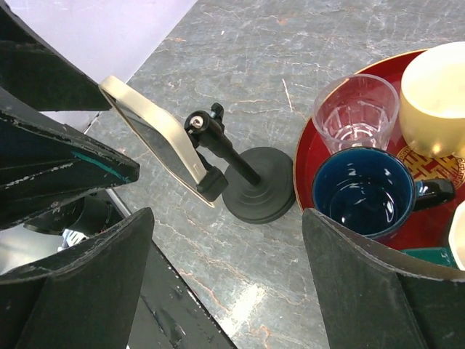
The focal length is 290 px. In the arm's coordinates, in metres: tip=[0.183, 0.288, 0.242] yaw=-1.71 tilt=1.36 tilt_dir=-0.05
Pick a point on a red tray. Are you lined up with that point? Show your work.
Red tray: at (423, 230)
Spot straight below the gripper: (310, 272)
Offset right in the image ≈ 0.125 m
Offset up in the image ≈ 0.032 m
Image right, in the arm's axes = (cos(yaw), sin(yaw)) = (cos(-1.71), sin(-1.71)) = (-0.139, -0.990)
Image up, in the arm's axes = (-sin(yaw), cos(yaw)) = (0.990, -0.139)
Move = offset right × image right + offset up × image up = 0.125 × (-0.139, -0.990) + 0.032 × (0.990, -0.139) = (0.014, -0.128) m
New position = tip + move = (0.183, 0.288) + (0.014, -0.128) = (0.197, 0.160) m
Length of the move = √(0.014² + (-0.128)²) = 0.129 m
Lined up (within 0.02 m)? 0.129 ≥ 0.02, so no
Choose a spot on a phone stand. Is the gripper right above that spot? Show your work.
Phone stand: at (259, 194)
Spot straight below the gripper: (310, 272)
Offset right in the image ≈ -0.051 m
Offset up in the image ≈ 0.102 m
Image right, in the arm's axes = (cos(yaw), sin(yaw)) = (cos(-1.71), sin(-1.71)) = (-0.139, -0.990)
Image up, in the arm's axes = (-sin(yaw), cos(yaw)) = (0.990, -0.139)
Move = offset right × image right + offset up × image up = -0.051 × (-0.139, -0.990) + 0.102 × (0.990, -0.139) = (0.108, 0.036) m
New position = tip + move = (0.183, 0.288) + (0.108, 0.036) = (0.291, 0.324) m
Length of the move = √(0.108² + 0.036²) = 0.114 m
Lined up (within 0.02 m)? 0.114 ≥ 0.02, so no
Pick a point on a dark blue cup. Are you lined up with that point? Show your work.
Dark blue cup: at (364, 188)
Spot straight below the gripper: (310, 272)
Offset right in the image ≈ 0.077 m
Offset up in the image ≈ 0.084 m
Image right, in the arm's axes = (cos(yaw), sin(yaw)) = (cos(-1.71), sin(-1.71)) = (-0.139, -0.990)
Image up, in the arm's axes = (-sin(yaw), cos(yaw)) = (0.990, -0.139)
Move = offset right × image right + offset up × image up = 0.077 × (-0.139, -0.990) + 0.084 × (0.990, -0.139) = (0.072, -0.088) m
New position = tip + move = (0.183, 0.288) + (0.072, -0.088) = (0.255, 0.200) m
Length of the move = √(0.072² + (-0.088)²) = 0.114 m
Lined up (within 0.02 m)? 0.114 ≥ 0.02, so no
